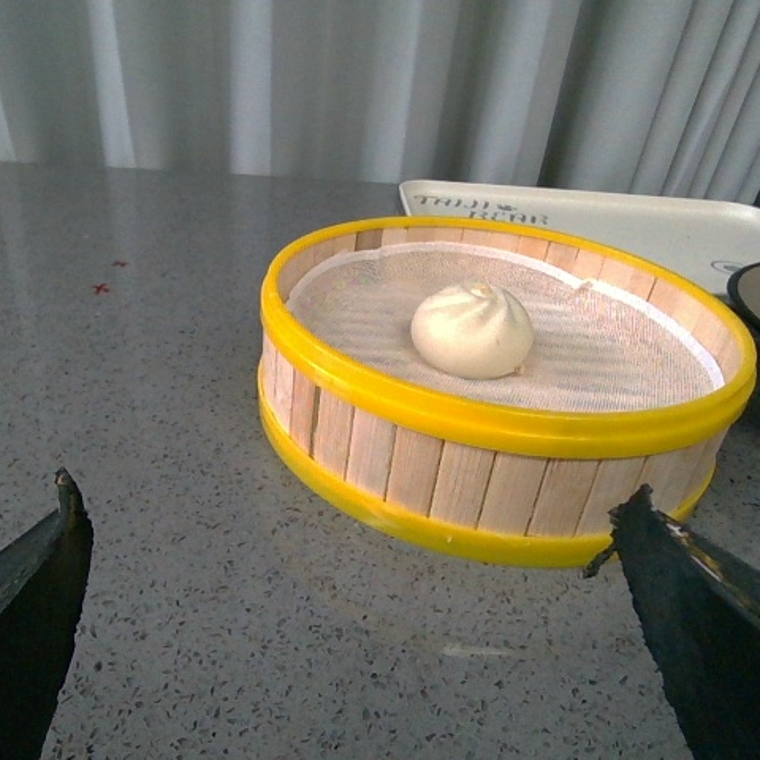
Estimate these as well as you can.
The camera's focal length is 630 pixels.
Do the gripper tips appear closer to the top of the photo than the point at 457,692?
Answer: yes
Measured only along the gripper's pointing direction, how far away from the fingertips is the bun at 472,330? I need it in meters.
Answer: 0.186m
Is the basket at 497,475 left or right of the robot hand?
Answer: right
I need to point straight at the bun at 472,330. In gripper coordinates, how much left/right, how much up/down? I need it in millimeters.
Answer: 73mm to the right, 51mm down
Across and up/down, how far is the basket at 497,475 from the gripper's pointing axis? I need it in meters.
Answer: 0.062m to the right, 0.064m down
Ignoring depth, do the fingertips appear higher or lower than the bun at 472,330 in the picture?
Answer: lower
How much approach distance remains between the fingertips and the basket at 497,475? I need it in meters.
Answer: 0.095m
